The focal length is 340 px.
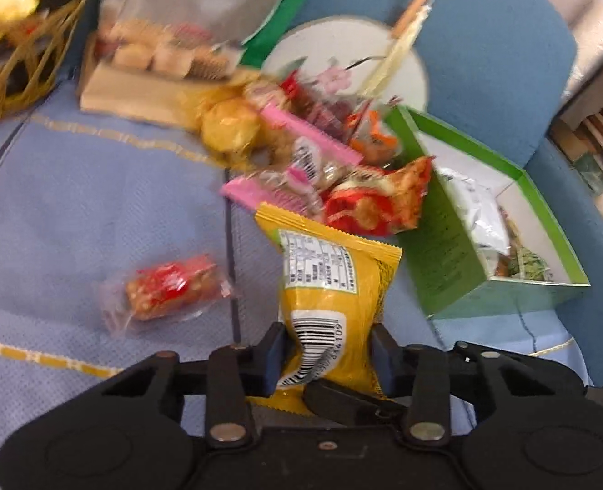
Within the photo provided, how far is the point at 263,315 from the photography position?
18.4cm

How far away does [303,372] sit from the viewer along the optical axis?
13.3 cm

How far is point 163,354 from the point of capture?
3.70 inches

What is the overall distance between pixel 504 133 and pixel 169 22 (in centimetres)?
43.7

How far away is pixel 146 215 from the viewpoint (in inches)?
7.14

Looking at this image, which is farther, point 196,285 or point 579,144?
point 579,144

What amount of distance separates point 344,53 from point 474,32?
6.74 inches

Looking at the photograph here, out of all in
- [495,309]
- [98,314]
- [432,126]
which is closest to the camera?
[98,314]

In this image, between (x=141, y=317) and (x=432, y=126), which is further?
(x=432, y=126)

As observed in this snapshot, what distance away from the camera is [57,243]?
141 mm

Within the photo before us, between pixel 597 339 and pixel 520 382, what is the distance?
16.70 inches

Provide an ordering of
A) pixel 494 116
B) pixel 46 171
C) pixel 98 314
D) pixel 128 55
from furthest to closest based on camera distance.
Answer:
pixel 494 116 > pixel 128 55 > pixel 46 171 > pixel 98 314

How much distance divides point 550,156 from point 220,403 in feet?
1.877

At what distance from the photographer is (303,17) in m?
0.252

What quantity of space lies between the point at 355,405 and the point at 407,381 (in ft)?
0.131

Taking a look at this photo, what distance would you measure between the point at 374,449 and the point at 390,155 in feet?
0.824

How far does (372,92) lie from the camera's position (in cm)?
31.2

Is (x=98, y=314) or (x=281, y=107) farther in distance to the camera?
(x=281, y=107)

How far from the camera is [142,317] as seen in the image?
13.9 centimetres

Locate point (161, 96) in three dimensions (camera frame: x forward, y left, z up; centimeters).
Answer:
(21.1, 10.2, 10.6)

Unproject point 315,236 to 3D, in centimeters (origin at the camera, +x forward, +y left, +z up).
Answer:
(16.0, -0.7, 0.4)

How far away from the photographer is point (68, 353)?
0.116 meters

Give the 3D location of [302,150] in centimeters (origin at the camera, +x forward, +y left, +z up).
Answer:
(21.1, 0.0, 6.0)
